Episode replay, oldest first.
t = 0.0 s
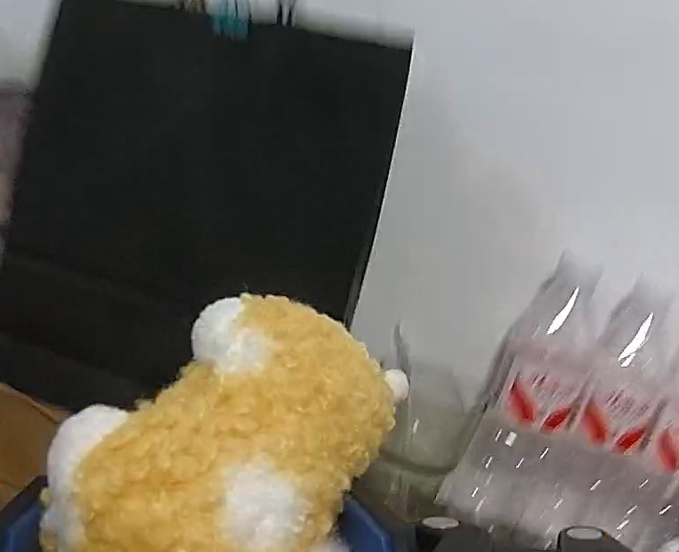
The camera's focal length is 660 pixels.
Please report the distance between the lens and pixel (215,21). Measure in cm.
40.1
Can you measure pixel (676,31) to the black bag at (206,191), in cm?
37.7
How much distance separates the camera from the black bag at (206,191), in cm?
41.3
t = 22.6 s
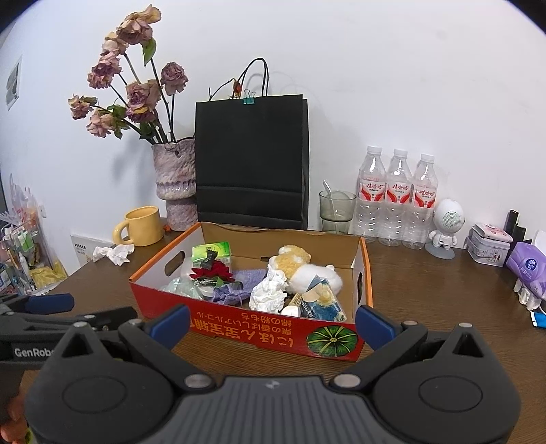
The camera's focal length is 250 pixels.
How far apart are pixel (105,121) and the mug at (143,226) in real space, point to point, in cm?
28.5
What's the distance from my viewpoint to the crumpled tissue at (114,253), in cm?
52.5
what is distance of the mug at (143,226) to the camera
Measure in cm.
57.1
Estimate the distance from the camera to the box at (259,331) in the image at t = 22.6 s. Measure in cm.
29.6
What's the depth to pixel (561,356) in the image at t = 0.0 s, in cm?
45.7
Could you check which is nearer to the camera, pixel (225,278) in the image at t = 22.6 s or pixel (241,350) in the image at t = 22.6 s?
pixel (241,350) in the image at t = 22.6 s
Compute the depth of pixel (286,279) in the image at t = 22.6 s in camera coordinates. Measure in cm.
39.2
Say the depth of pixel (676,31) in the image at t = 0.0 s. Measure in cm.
44.0
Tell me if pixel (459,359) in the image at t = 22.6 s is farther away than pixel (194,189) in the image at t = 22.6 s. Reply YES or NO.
NO
